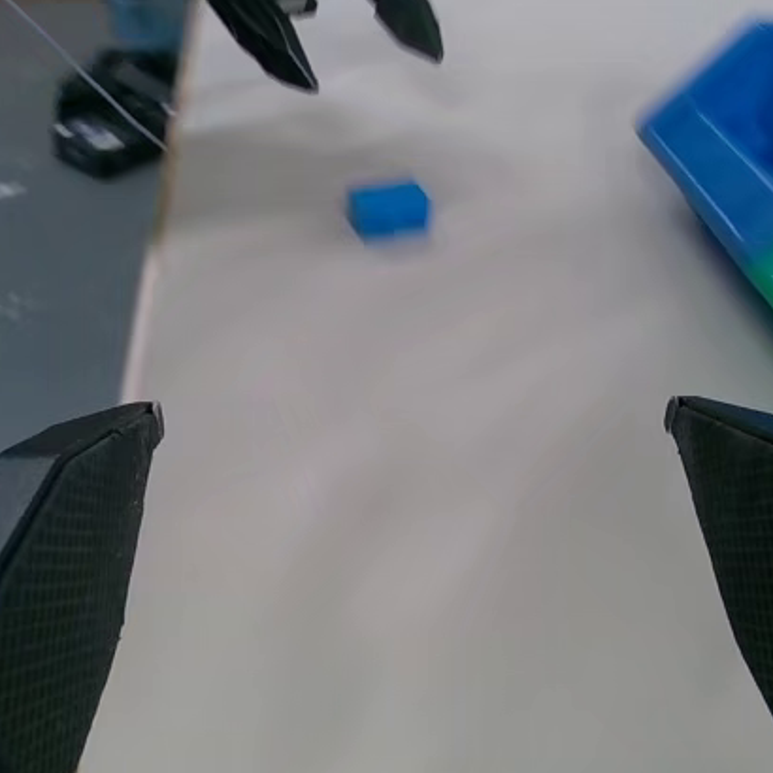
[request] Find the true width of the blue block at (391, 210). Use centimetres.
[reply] Approximately 2.1 cm.
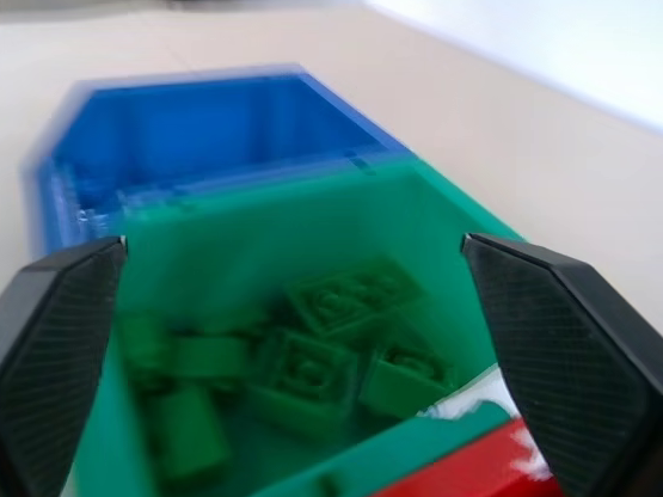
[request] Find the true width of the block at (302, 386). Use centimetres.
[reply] Approximately 4.0 cm.
